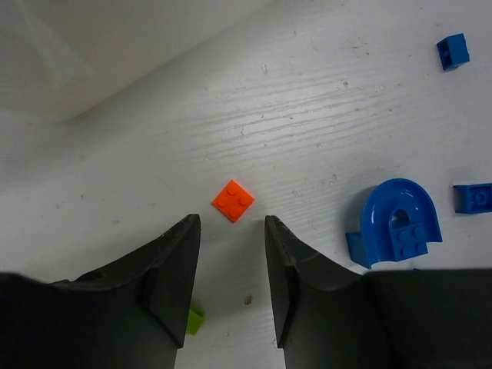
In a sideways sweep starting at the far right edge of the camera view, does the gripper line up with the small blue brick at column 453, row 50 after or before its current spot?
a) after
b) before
b
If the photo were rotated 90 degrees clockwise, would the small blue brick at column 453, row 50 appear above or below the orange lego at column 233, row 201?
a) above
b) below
b
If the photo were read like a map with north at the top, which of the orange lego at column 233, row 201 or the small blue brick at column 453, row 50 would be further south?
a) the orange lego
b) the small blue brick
a
